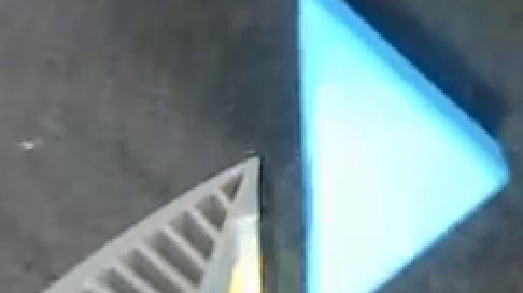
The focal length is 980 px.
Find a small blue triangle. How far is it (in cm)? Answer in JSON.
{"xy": [379, 147], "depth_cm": 10.8}
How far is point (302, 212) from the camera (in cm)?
12.2
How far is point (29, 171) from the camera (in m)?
0.120
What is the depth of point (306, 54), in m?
0.107
